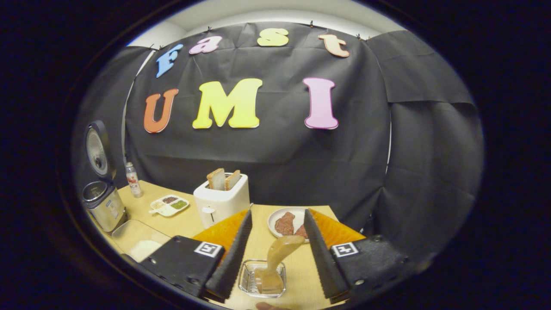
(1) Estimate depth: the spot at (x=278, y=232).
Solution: 0.372 m
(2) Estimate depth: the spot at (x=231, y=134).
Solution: 0.621 m
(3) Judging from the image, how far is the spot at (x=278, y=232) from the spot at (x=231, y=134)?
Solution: 0.504 m
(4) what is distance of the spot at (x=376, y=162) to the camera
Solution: 0.617 m
